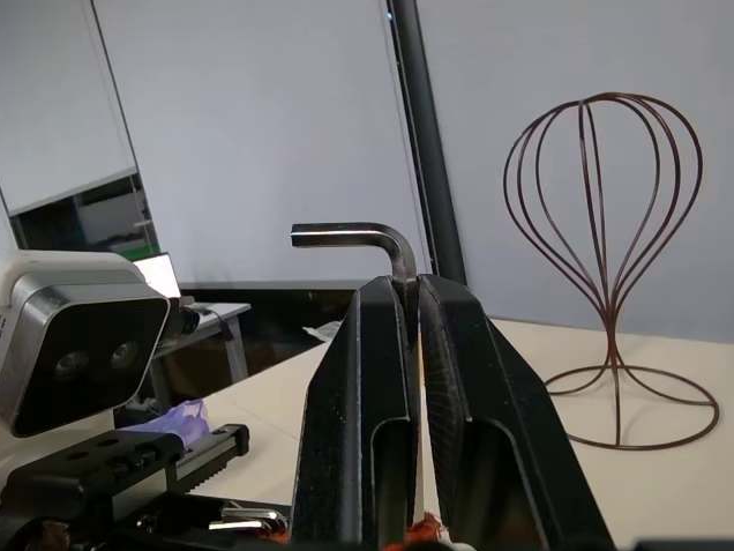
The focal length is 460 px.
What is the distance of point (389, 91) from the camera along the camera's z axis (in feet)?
3.308

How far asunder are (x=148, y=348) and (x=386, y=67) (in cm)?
98.4

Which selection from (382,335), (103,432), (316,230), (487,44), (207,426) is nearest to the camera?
(382,335)

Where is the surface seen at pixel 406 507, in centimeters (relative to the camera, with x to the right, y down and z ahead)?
(0.6, 3.4, 6.6)

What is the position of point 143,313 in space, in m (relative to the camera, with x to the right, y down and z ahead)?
(-0.067, 0.011, 0.135)

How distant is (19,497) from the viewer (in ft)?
0.380

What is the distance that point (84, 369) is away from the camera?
12.5 cm

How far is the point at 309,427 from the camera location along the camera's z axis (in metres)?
0.063

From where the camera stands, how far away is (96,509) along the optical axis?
115 mm

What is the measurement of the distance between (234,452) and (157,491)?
46 mm

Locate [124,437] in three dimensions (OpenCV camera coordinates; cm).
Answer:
(-7.7, 5.2, 14.3)

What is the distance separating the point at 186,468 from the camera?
152 millimetres

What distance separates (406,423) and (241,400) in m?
0.627

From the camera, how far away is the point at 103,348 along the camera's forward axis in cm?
12.8

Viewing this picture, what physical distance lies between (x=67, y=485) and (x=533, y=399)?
0.116 metres

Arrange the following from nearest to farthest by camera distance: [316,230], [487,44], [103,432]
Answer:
[316,230] < [103,432] < [487,44]

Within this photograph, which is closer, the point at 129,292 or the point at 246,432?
the point at 129,292

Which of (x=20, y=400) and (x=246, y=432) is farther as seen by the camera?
(x=246, y=432)

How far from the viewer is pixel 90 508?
11.3cm

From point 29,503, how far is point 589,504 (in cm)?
13.2

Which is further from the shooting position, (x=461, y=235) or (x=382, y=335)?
(x=461, y=235)

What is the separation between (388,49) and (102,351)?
1.001m

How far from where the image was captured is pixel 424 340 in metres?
0.083
